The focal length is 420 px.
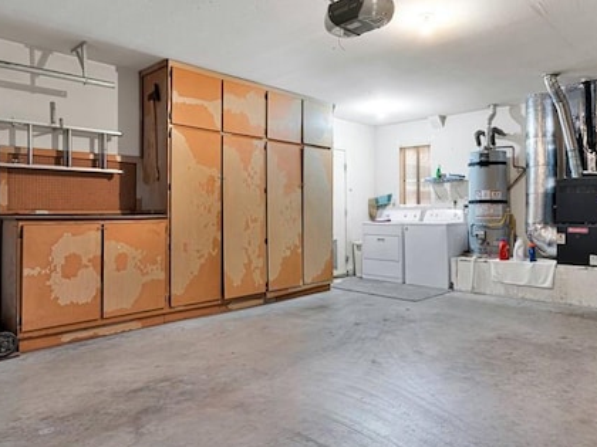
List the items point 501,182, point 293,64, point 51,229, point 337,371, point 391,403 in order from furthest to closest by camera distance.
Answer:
point 501,182, point 293,64, point 51,229, point 337,371, point 391,403

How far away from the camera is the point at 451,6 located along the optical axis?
2881 millimetres

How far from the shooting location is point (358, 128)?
7034 millimetres

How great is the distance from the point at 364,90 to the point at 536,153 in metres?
2.27

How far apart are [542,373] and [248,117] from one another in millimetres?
3662

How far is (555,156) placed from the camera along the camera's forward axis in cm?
490

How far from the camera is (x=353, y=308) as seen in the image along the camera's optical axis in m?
4.59

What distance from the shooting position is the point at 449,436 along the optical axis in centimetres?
195

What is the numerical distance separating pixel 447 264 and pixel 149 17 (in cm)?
443

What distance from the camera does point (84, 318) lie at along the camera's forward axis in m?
3.61

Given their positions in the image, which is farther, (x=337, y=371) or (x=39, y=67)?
(x=39, y=67)

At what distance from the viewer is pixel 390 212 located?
703 centimetres

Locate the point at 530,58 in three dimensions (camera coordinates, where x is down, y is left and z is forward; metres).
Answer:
(-1.62, -2.29, 3.92)

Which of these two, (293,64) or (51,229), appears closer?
(51,229)

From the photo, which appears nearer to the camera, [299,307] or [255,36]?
[255,36]

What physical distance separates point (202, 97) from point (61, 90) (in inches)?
49.6

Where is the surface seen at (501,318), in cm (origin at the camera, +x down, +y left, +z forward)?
(93, -200, 407)

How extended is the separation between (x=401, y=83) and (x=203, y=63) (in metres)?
2.21

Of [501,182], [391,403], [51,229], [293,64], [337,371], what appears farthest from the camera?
[501,182]

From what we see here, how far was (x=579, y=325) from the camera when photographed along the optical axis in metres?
3.76

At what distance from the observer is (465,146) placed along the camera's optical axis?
6132 millimetres

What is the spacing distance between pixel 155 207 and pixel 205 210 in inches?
19.2

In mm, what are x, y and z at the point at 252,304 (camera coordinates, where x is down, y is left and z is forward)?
(908, 508, 4859)
